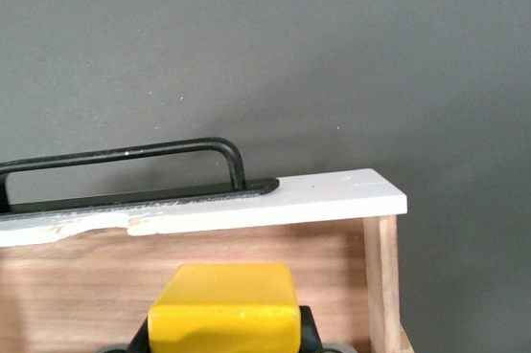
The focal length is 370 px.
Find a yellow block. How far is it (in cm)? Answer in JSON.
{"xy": [224, 321], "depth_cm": 12.0}
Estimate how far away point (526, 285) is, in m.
0.38
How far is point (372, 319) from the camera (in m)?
0.25
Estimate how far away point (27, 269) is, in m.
0.28
